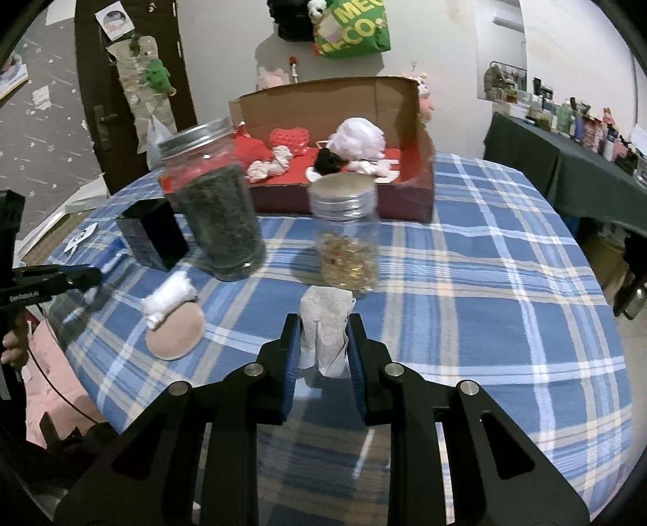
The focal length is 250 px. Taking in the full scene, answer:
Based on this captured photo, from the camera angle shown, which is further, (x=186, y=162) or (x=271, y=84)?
(x=271, y=84)

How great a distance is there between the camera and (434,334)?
0.462ft

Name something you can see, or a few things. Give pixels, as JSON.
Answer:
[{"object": "white mesh cloth", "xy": [326, 328]}]

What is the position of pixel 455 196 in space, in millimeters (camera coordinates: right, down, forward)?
(167, -77, 273)

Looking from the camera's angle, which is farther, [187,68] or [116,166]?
[187,68]

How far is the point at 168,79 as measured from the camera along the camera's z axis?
3.487 ft

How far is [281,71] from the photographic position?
1.077 m

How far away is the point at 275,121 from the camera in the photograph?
1.484 feet

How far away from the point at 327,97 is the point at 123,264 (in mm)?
433

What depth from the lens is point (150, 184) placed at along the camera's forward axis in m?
0.505

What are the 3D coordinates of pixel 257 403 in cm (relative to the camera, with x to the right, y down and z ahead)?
(-1.9, 4.3, 6.3)

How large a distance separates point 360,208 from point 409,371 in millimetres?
92

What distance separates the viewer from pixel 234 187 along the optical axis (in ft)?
0.556

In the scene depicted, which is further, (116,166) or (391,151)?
(116,166)

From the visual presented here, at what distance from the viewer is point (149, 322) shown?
0.517 feet

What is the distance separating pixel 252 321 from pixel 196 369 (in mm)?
55

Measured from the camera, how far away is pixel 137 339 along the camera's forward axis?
0.529 ft

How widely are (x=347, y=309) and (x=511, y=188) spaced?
0.339 m
